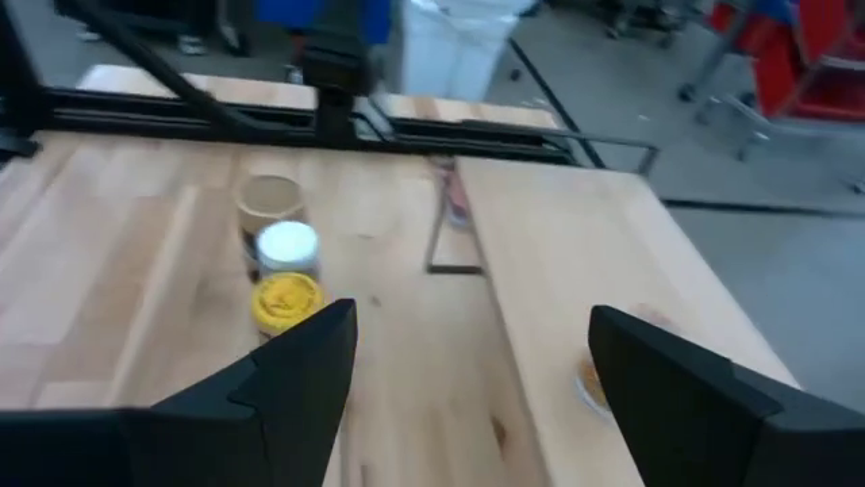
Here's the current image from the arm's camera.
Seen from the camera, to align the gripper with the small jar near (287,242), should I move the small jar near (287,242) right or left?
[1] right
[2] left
1
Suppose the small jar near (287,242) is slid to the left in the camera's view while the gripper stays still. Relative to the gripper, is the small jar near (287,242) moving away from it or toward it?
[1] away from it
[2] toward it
1
